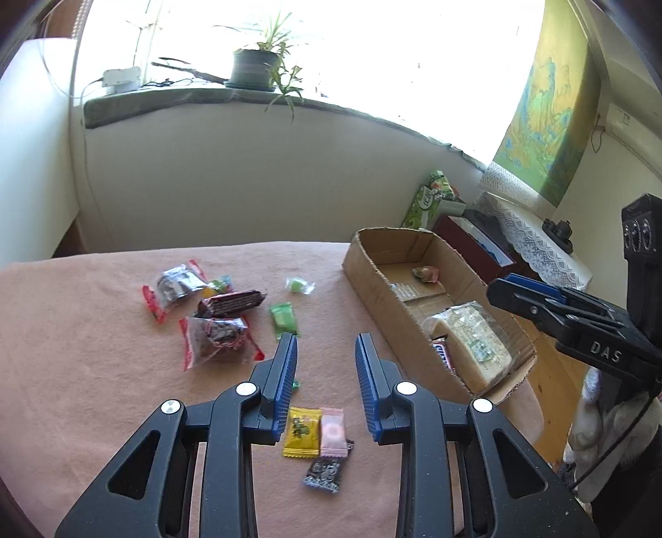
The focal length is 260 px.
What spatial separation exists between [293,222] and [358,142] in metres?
0.334

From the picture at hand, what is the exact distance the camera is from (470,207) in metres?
1.104

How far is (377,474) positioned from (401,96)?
5.995 feet

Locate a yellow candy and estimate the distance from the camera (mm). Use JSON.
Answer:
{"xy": [301, 431], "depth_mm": 179}

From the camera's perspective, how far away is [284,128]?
594mm

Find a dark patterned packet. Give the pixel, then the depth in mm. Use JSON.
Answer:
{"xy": [326, 473], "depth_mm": 155}

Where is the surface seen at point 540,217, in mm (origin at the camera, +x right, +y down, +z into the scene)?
(1684, -453, 1434)

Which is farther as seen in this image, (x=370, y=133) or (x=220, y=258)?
(x=370, y=133)

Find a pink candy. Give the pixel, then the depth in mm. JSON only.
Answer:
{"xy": [332, 431], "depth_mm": 184}

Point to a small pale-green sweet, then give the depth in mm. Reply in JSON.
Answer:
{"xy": [299, 284], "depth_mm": 296}

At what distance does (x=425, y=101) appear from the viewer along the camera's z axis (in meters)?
1.383

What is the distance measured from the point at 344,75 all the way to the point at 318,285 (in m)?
1.409

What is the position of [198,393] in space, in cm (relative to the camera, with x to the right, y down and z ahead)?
(-11.1, 10.3, 18.4)

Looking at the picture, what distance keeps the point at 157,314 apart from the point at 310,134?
613mm

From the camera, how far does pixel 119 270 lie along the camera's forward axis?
0.242 m

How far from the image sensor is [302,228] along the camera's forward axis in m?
0.853

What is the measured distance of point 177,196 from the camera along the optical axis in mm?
595

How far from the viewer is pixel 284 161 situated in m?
0.662

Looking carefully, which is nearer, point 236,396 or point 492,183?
point 236,396

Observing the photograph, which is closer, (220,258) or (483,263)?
(220,258)

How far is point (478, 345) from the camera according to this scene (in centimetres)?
25.3

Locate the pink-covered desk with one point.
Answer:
[104, 393]

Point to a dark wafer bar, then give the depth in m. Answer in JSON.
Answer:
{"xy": [232, 303], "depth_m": 0.229}
